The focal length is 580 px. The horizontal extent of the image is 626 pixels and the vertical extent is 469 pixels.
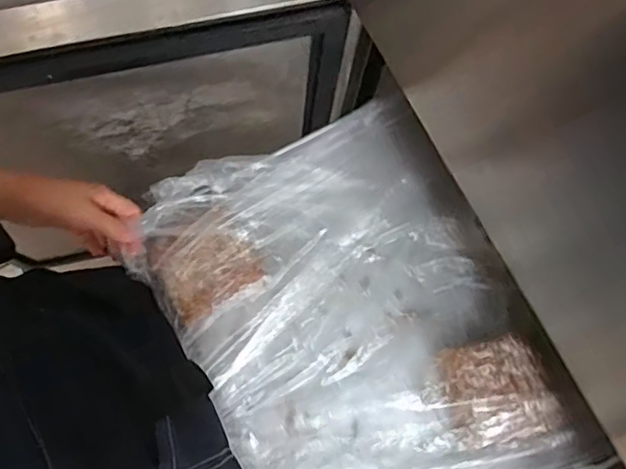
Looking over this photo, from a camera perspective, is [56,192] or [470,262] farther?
[470,262]

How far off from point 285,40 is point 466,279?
0.28 meters

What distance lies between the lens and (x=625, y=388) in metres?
0.57

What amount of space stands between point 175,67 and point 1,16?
147mm

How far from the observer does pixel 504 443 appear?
524mm

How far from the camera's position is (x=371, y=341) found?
56.4 centimetres

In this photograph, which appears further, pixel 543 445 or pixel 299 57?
pixel 299 57

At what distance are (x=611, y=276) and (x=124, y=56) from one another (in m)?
0.49

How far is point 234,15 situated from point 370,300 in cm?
29.0

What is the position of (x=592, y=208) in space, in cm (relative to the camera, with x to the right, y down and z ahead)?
(25.7, -2.4, 55.0)

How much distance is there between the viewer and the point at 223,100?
61.6 centimetres

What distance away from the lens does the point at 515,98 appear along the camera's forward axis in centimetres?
60.6

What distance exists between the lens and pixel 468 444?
0.53 m

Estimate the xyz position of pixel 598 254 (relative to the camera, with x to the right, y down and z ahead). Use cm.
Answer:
(26.7, 1.9, 56.0)

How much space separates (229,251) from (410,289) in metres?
0.18

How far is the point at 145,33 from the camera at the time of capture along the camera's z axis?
48.4cm

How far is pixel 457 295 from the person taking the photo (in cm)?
57.3

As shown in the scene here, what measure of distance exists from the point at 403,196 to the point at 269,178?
13.2 cm

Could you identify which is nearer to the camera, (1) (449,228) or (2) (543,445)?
(2) (543,445)

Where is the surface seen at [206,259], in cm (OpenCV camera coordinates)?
(-10.1, 2.4, 54.8)

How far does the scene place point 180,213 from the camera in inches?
22.21
